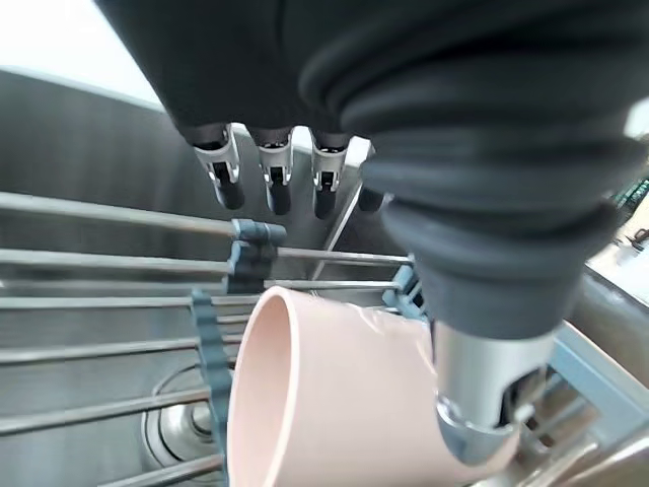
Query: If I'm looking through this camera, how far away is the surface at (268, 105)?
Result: 3.3 in
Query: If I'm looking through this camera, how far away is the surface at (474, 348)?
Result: 2.5 in
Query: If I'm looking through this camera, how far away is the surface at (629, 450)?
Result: 7.1 in
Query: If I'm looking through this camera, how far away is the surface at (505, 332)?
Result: 2.3 in
